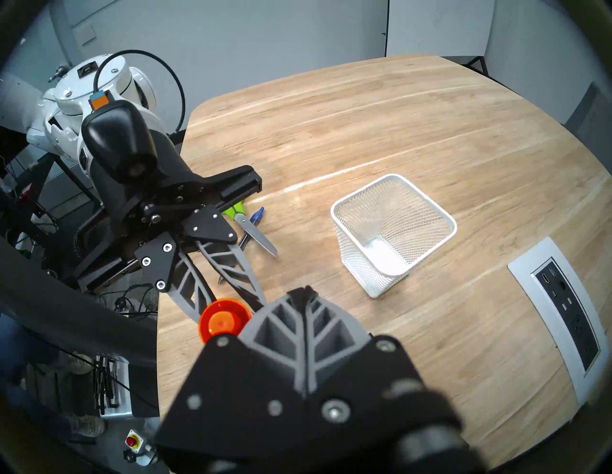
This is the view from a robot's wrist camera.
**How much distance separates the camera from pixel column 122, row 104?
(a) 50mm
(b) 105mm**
b

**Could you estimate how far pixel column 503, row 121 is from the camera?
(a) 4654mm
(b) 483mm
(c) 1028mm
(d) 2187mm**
b

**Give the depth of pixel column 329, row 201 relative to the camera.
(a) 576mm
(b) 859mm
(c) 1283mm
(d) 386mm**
d

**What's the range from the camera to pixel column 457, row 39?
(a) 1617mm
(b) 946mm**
a

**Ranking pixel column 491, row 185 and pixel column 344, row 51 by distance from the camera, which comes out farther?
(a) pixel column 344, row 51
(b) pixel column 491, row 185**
a

